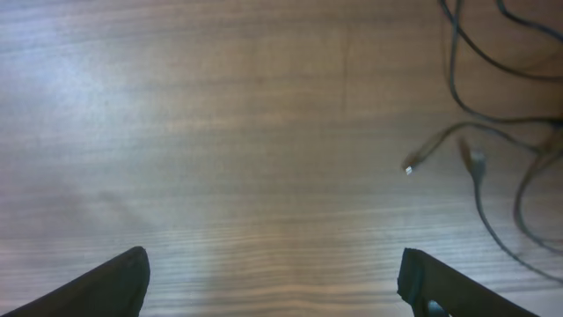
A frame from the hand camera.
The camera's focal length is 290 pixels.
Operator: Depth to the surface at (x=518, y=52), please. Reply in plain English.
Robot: The depth of the surface at (x=518, y=52) is 12.8 in.
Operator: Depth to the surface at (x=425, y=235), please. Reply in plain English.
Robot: The depth of the surface at (x=425, y=235) is 14.7 in.
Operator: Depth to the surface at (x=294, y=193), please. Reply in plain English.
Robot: The depth of the surface at (x=294, y=193) is 14.2 in.
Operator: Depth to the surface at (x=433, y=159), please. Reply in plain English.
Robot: The depth of the surface at (x=433, y=159) is 13.8 in.
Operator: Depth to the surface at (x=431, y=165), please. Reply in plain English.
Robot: The depth of the surface at (x=431, y=165) is 13.9 in.
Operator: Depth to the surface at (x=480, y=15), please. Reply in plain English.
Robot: The depth of the surface at (x=480, y=15) is 12.5 in.
